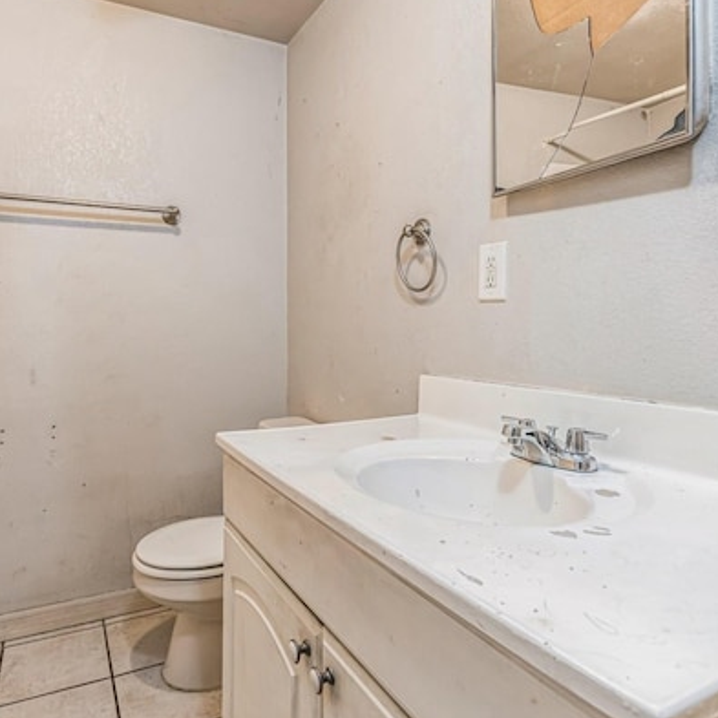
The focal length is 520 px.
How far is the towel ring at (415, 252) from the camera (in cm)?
134.5
